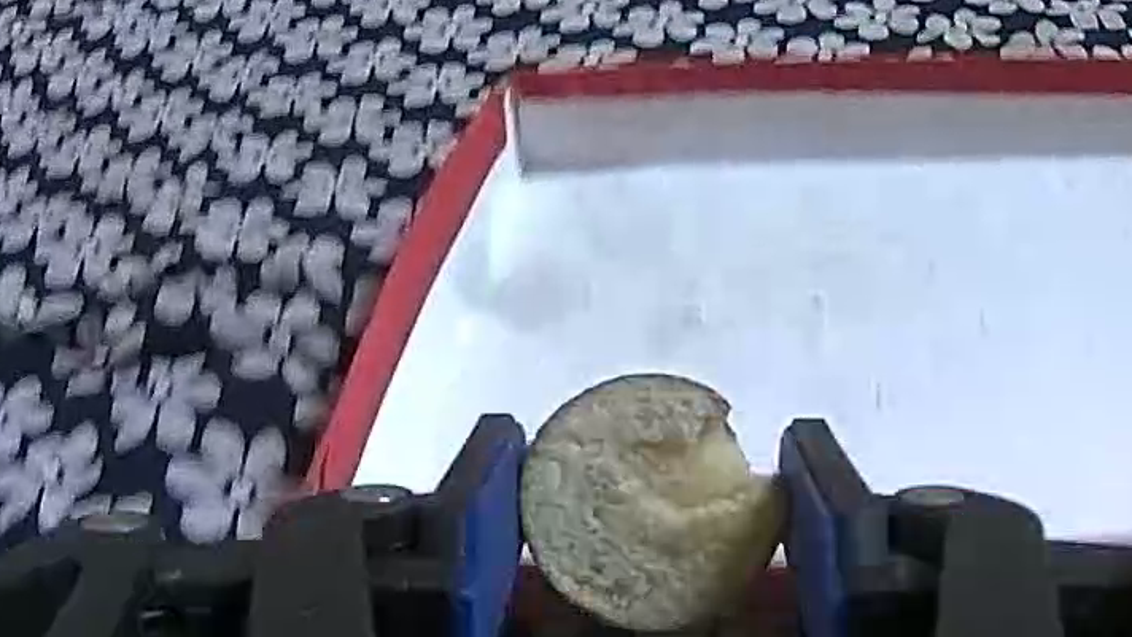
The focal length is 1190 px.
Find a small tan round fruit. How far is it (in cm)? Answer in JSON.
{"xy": [646, 515], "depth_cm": 13.1}
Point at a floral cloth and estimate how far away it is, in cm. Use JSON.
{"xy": [19, 242], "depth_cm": 38.3}
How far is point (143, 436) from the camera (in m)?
0.288
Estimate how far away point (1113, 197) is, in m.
0.350
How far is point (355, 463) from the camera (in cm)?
24.5
